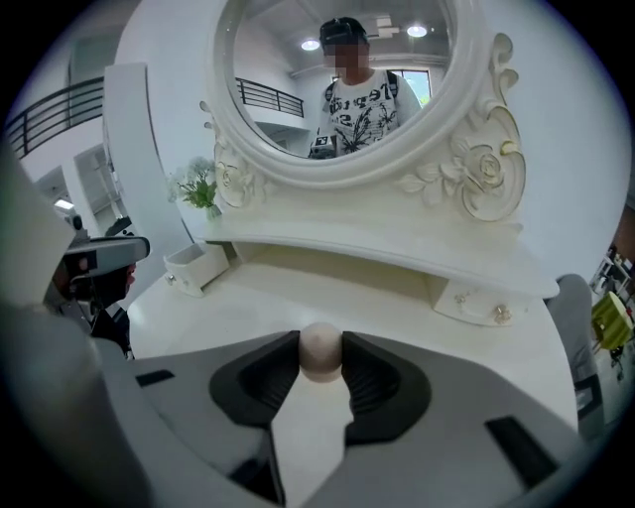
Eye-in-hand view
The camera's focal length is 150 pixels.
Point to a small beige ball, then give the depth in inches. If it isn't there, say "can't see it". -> (321,353), 3.4 in
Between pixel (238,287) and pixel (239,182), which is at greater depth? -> pixel (239,182)
